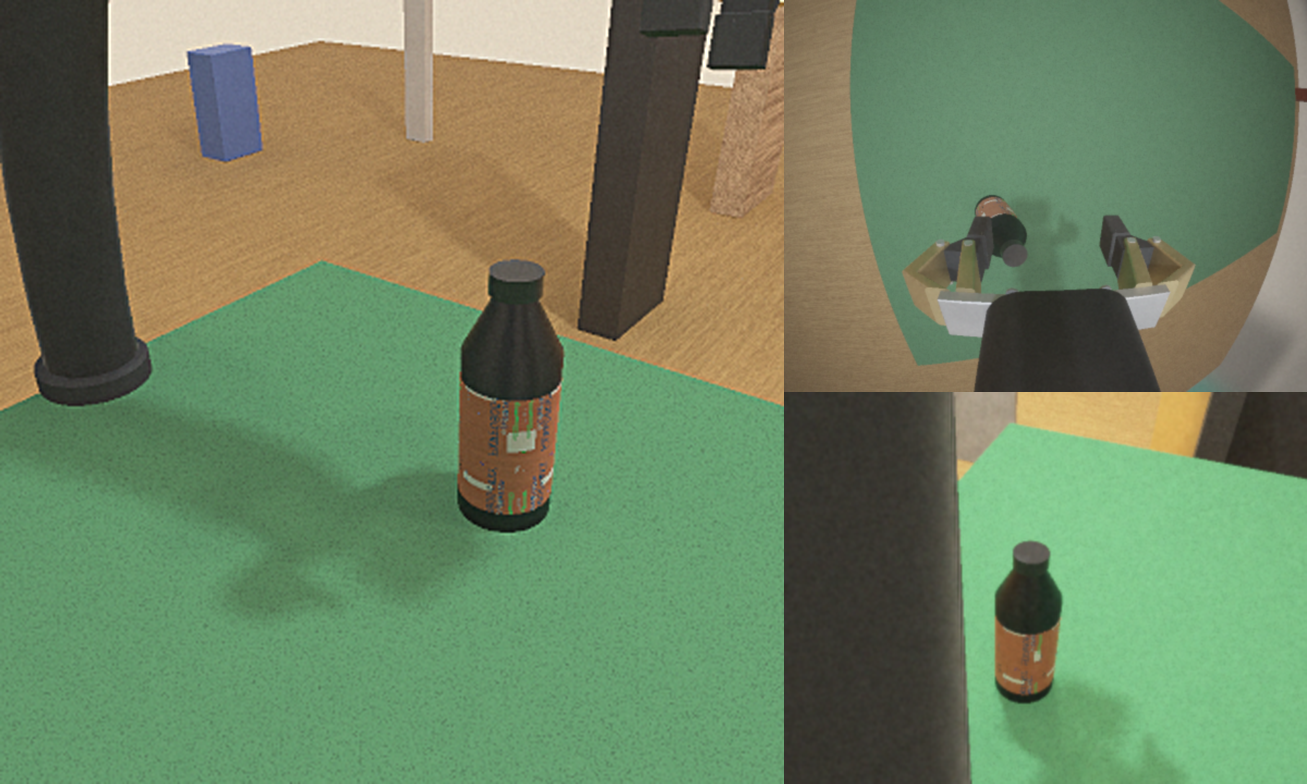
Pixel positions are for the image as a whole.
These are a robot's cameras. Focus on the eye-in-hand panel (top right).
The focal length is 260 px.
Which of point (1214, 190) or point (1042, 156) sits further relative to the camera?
point (1214, 190)

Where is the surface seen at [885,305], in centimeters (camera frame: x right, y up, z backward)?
(-81.8, -56.8, -106.4)

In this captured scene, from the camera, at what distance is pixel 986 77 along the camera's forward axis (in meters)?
0.369

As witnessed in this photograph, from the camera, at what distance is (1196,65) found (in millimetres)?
518

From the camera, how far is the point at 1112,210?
1.725 feet

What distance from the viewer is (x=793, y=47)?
590mm

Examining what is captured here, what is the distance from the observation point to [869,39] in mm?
280

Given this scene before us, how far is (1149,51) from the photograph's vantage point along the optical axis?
459 mm

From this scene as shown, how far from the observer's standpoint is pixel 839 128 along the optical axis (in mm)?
798

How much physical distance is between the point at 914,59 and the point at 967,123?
0.137m

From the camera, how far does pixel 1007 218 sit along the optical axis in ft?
1.063

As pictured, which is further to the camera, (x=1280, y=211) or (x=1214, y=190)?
(x=1280, y=211)

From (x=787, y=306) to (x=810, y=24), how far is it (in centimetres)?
147.6

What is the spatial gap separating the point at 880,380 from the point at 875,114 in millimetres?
1812

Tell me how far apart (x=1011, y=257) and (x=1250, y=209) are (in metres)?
1.015

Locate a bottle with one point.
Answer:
[1005, 230]

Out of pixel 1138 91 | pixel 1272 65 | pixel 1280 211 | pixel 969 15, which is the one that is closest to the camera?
pixel 969 15

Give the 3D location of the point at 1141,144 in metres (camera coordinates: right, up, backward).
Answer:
(0.204, 0.106, -0.511)
